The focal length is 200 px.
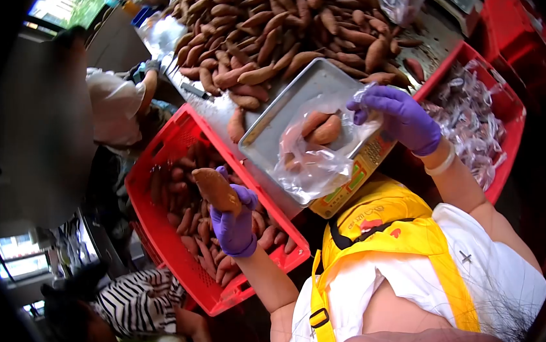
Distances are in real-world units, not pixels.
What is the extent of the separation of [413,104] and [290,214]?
1.561 ft

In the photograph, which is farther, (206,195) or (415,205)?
(415,205)

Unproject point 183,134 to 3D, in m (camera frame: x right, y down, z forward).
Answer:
(-0.354, -0.142, 0.720)

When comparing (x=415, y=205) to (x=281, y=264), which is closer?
(x=415, y=205)

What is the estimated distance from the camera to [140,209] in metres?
0.649

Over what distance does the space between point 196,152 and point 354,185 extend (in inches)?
23.74

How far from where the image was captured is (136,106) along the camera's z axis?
55.8 centimetres

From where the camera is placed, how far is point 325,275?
0.229m

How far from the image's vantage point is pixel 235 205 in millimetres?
281

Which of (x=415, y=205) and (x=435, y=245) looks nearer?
(x=435, y=245)

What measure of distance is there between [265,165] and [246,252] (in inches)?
9.25

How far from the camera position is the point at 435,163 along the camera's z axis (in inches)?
9.68

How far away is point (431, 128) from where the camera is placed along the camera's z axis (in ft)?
0.673

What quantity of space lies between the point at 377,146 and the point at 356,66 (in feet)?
0.904

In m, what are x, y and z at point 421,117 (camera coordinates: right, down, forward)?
(0.200, -0.075, 0.206)

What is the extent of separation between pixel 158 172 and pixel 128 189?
0.156m

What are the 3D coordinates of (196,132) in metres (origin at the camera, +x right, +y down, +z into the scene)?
(-0.283, -0.140, 0.687)

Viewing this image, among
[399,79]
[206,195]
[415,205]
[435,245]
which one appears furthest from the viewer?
[399,79]

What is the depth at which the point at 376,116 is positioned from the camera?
268 millimetres

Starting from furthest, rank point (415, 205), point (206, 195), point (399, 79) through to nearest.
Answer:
point (399, 79) → point (415, 205) → point (206, 195)

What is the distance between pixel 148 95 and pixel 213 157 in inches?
14.74

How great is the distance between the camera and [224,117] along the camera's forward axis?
67.0cm

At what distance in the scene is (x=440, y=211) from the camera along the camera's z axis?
0.739ft
